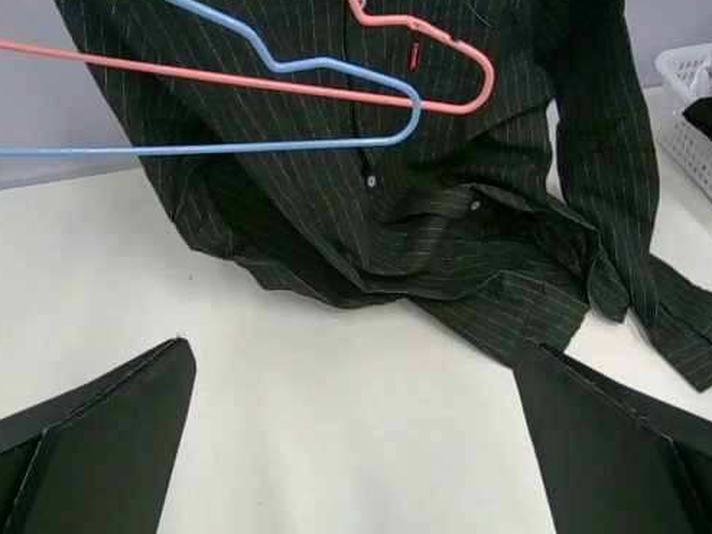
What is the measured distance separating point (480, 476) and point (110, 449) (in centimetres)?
41.9

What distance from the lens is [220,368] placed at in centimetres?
52.5

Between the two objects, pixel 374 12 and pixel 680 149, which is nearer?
pixel 374 12

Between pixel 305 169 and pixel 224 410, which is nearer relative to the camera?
pixel 305 169

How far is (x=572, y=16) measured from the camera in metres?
0.522

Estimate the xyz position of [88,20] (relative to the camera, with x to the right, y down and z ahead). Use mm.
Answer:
(-173, -160, 369)

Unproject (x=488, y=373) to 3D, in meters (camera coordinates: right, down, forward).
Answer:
(0.125, 0.100, 0.526)

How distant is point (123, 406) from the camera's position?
10.6cm

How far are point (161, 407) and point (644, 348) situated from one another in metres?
0.535

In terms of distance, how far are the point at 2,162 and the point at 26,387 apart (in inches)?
12.08

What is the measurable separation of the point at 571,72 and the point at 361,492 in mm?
449

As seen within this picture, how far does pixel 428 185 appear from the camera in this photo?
58.2 cm

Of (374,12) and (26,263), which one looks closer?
(374,12)

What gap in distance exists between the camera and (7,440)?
0.081 metres

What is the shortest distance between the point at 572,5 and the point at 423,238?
252mm

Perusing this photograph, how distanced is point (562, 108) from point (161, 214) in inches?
18.05

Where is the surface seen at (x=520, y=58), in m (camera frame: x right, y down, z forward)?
(0.157, -0.200, 0.541)

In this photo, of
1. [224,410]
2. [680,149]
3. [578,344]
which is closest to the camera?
[224,410]

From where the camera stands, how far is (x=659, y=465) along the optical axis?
7.9cm

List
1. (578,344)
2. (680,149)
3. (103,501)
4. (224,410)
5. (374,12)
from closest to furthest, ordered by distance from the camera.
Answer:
(103,501), (374,12), (224,410), (578,344), (680,149)

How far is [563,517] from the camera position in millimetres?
117

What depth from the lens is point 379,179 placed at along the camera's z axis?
0.559 metres

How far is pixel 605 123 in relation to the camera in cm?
54.5
